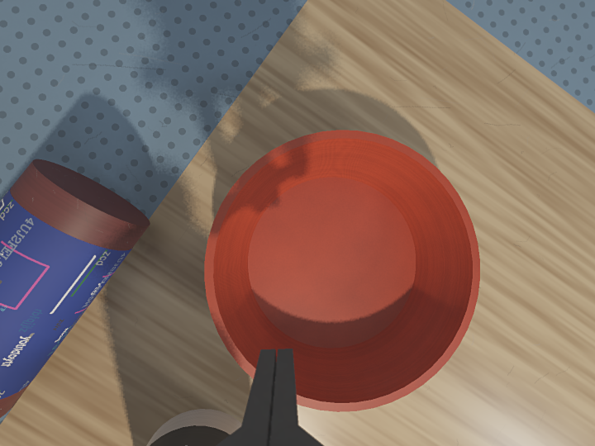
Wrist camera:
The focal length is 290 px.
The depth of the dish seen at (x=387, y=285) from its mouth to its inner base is 3 cm.
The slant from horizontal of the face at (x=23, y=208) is 11 deg.
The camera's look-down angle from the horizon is 85 deg.
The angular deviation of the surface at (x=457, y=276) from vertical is 20 deg.
